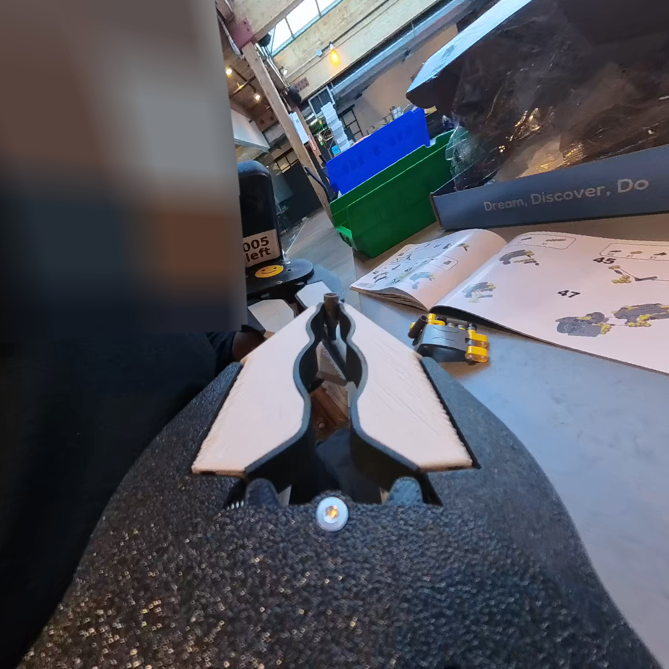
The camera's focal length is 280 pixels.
Find the distance between the dark box at (543, 194) and the camera. [cm] Return JSON.
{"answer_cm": 29.7}
I want to know how far the pin at (332, 306) is from the dark box at (543, 194). [cm] Return JSON.
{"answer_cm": 30.3}
Report the point-to-point distance between the open instruction booklet at (543, 282) and the green bin at (391, 203). [cm] Return JSON.
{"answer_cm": 30.8}
Is the pin at (332, 306) or point (368, 144) the nearer one? Return JSON.
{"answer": "pin at (332, 306)"}
How distant is point (3, 631) from the small grey-and-yellow assembly at (450, 343), in cm? Return JSON.
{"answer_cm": 27.3}
Determine whether the small grey-and-yellow assembly at (450, 343) is positioned at a distance of less than 10 centimetres from the camera. Return JSON.
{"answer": false}
Measured from the camera, is the green bin at (391, 203) farther than the open instruction booklet at (543, 282)? Return JSON.
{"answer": true}
